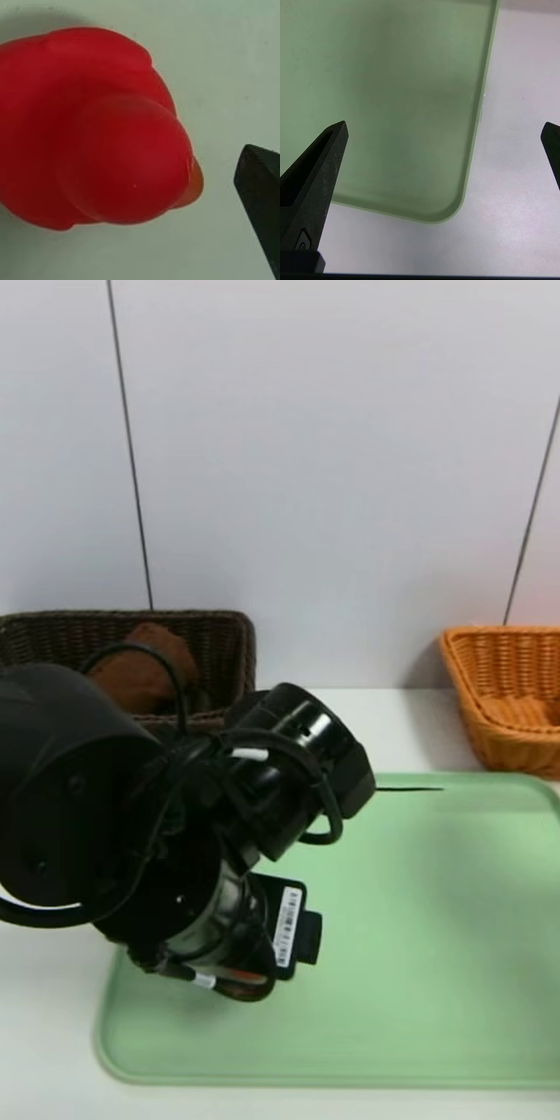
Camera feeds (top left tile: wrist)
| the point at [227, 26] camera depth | 16 centimeters |
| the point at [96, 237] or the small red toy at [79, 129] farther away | the point at [96, 237] |
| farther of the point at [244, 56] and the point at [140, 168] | the point at [244, 56] |
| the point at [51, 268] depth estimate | 16 centimeters |
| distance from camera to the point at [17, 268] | 16 centimeters |
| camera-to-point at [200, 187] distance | 17 centimeters |
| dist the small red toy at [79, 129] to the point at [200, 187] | 5 centimeters |
